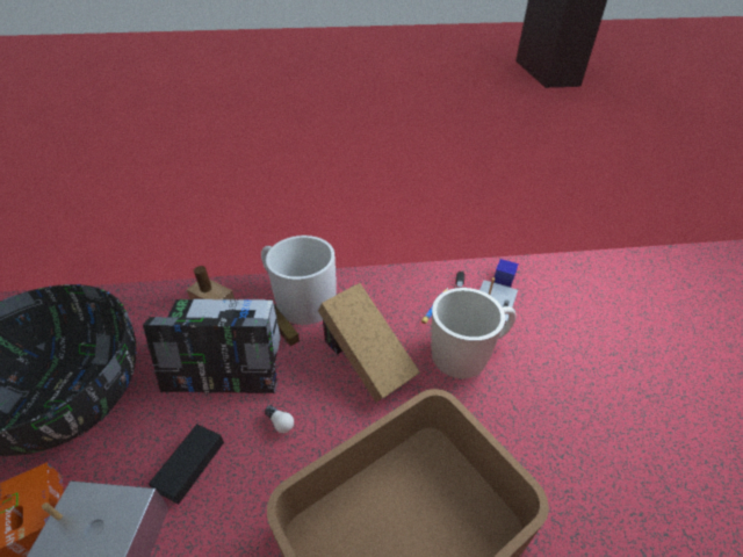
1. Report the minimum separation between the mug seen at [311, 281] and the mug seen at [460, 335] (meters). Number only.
0.155
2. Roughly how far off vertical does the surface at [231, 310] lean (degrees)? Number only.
90
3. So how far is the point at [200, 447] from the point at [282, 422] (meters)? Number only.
0.095
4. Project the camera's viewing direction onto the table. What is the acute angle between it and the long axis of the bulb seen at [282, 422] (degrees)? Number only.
50
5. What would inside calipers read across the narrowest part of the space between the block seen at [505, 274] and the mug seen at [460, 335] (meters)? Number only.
0.116
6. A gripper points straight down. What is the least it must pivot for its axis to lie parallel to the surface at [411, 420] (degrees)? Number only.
0
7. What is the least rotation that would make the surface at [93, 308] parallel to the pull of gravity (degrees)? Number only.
12
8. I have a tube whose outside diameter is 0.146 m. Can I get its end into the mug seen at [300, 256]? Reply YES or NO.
NO.
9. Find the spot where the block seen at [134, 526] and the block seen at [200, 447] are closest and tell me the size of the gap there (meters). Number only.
0.006
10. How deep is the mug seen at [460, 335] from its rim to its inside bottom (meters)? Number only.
0.085
